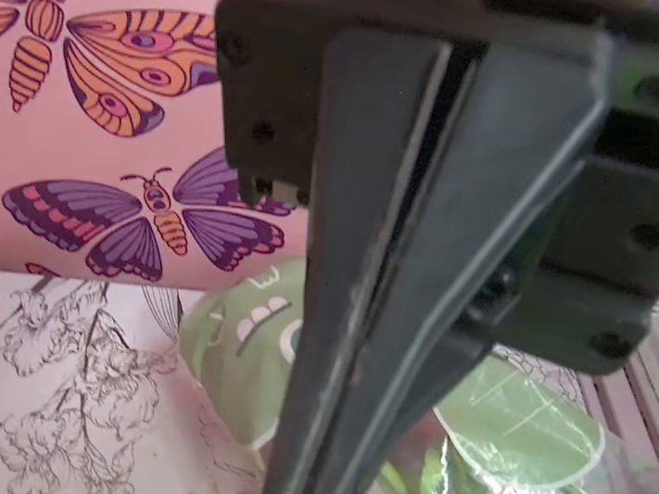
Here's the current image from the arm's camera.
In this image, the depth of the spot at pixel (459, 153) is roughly 10.8 centimeters.
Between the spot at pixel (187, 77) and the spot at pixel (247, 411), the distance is 27.2 centimeters.
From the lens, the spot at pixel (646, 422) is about 57.3 centimeters away.
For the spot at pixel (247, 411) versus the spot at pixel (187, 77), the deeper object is the spot at pixel (187, 77).
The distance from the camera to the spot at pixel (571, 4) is 12.2 centimeters.
